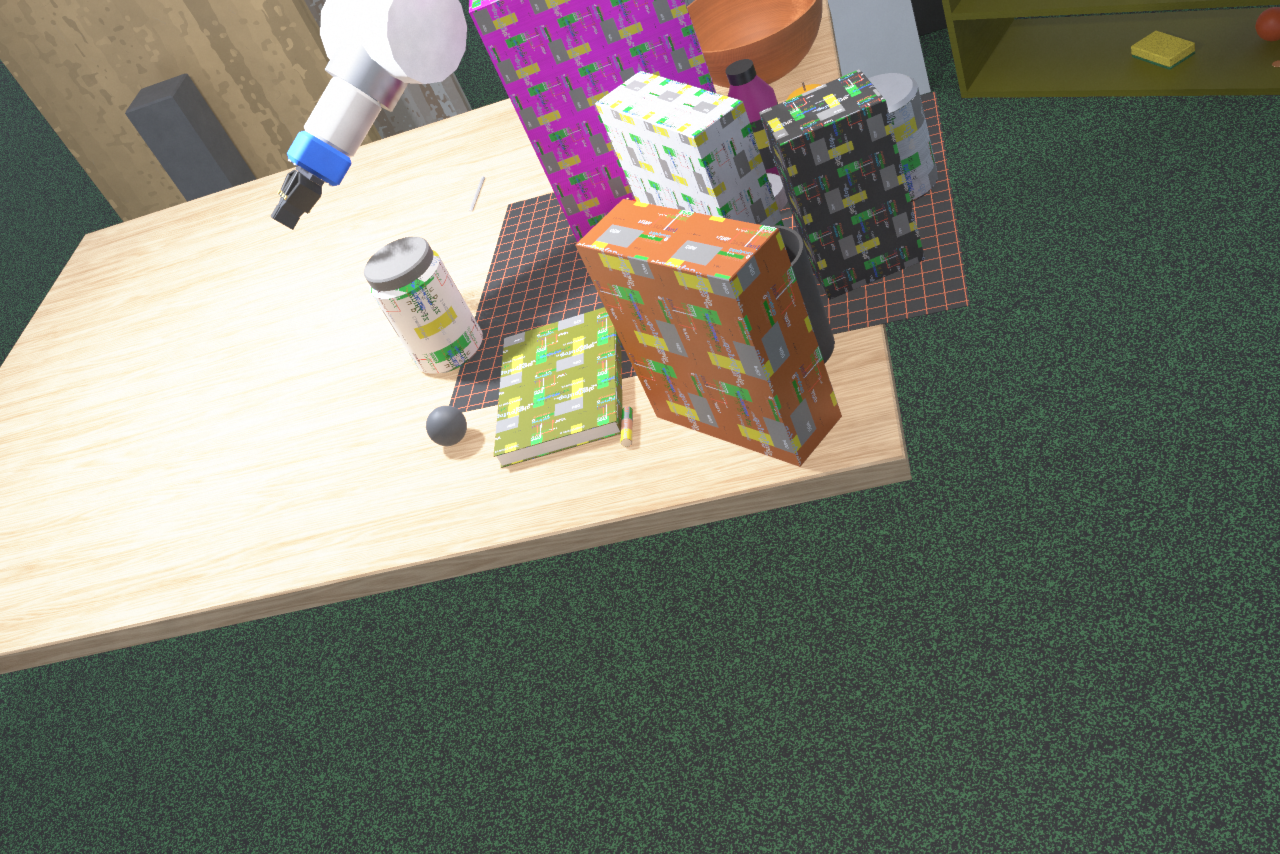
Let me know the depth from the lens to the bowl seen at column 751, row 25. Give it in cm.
157 centimeters
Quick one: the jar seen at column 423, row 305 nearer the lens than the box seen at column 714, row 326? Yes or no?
no
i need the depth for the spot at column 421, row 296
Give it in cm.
123 centimeters
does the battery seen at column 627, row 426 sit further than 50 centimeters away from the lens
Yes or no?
yes
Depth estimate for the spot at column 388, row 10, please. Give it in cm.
117 centimeters
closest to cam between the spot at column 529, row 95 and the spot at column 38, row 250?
the spot at column 529, row 95
